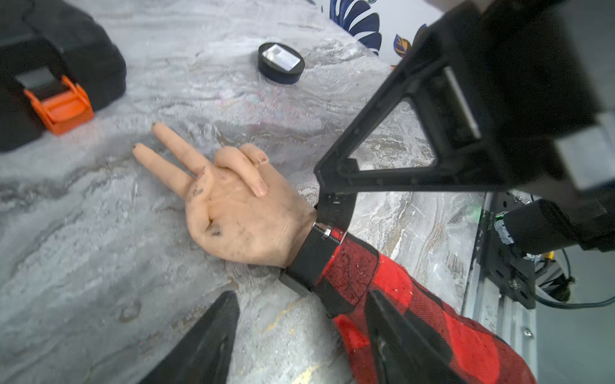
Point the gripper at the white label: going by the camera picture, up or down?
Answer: up
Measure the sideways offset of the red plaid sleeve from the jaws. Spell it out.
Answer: right by four centimetres
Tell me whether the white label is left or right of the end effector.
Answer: left
